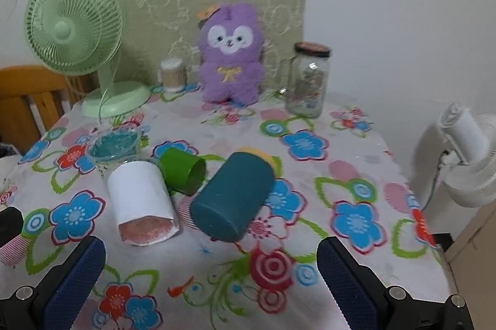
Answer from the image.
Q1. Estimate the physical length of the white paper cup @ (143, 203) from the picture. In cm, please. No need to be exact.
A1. 10 centimetres

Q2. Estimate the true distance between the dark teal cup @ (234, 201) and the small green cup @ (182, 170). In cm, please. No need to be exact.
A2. 8 centimetres

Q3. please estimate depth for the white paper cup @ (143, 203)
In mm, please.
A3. 235 millimetres

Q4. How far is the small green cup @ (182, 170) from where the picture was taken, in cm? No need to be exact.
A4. 30 centimetres

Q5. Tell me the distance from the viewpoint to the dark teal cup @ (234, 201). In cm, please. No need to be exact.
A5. 25 centimetres

